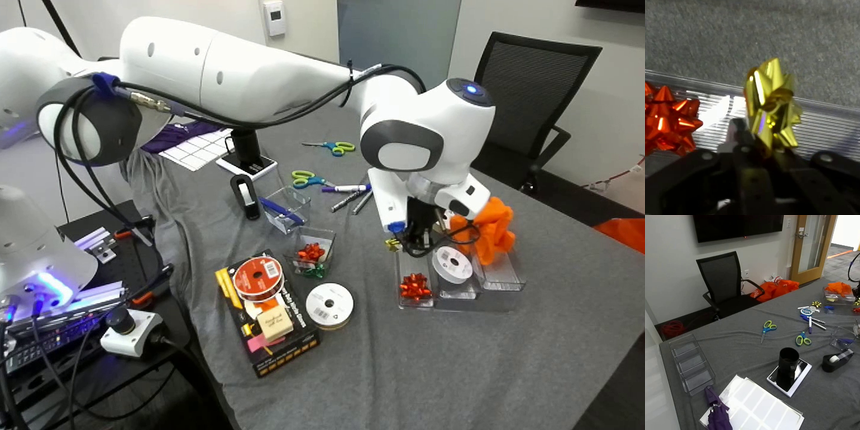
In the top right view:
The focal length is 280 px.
Subtracting the depth of the red bow near (660, 122) from that of the surface at (823, 99) gives 0.077 m.
Looking through the camera, the surface at (689, 15) is about 0.231 m away.
Looking through the camera, the gold ribbon near (772, 99) is about 0.138 m away.
The depth of the surface at (679, 160) is 0.112 m.
Looking at the surface at (760, 47) and the surface at (845, 154), the one further back is the surface at (845, 154).
